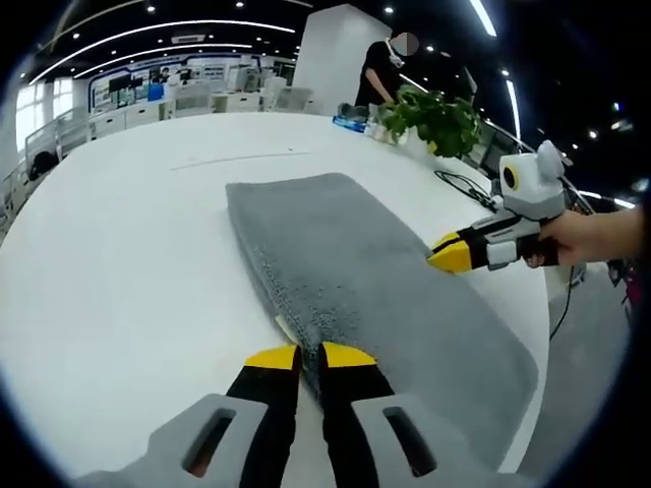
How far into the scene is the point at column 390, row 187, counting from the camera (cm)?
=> 37.8 cm
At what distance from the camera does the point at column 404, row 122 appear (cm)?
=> 61.9 cm
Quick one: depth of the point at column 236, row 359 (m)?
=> 0.111 m
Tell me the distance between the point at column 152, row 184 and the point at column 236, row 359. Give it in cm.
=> 27.8 cm
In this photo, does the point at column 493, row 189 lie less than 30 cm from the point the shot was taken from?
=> nope
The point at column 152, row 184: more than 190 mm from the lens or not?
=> yep
